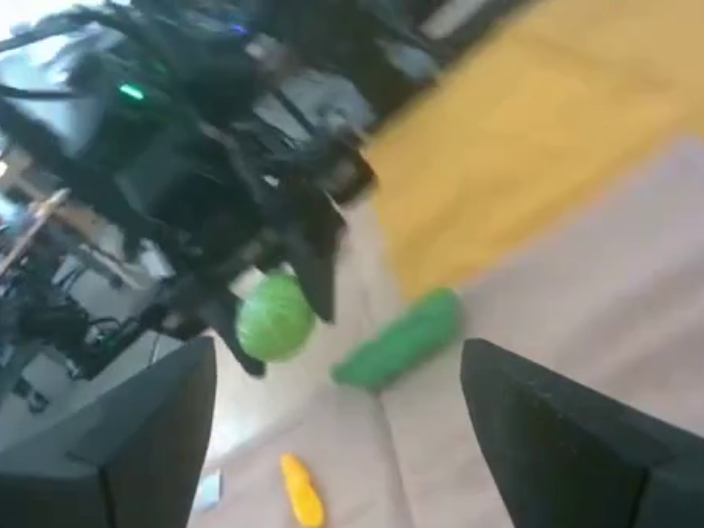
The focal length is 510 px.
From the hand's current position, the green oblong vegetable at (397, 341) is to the right.
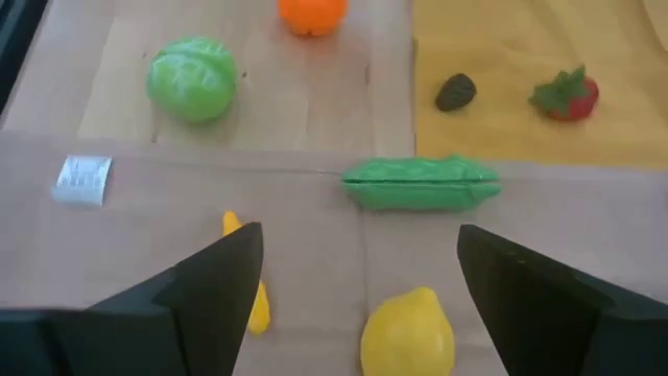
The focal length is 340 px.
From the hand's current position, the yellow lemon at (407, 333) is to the right.
